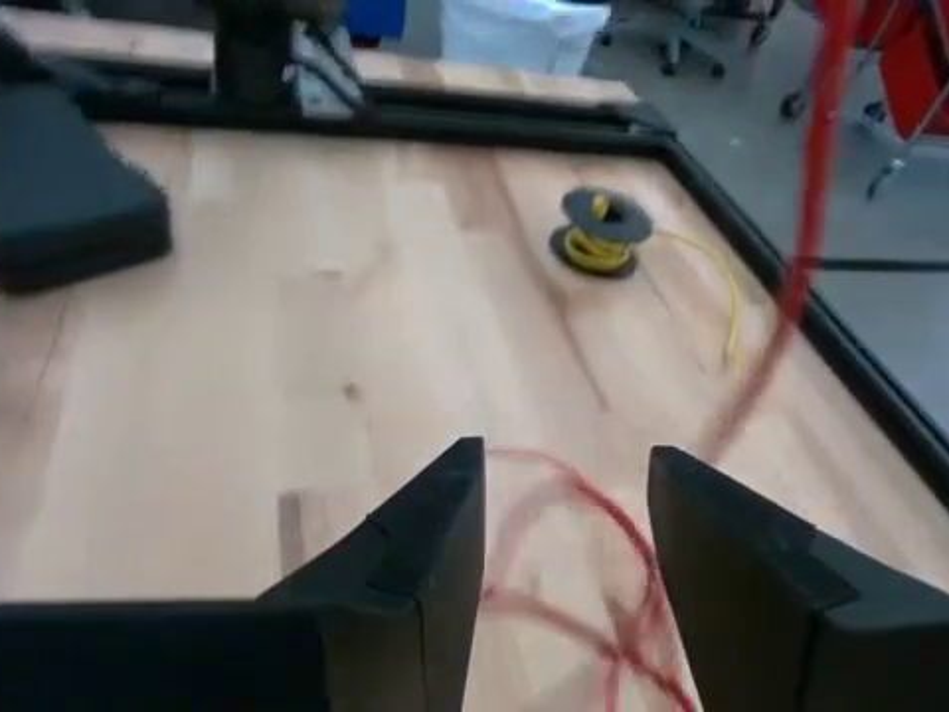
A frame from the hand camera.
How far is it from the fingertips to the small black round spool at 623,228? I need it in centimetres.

around 36.0 centimetres

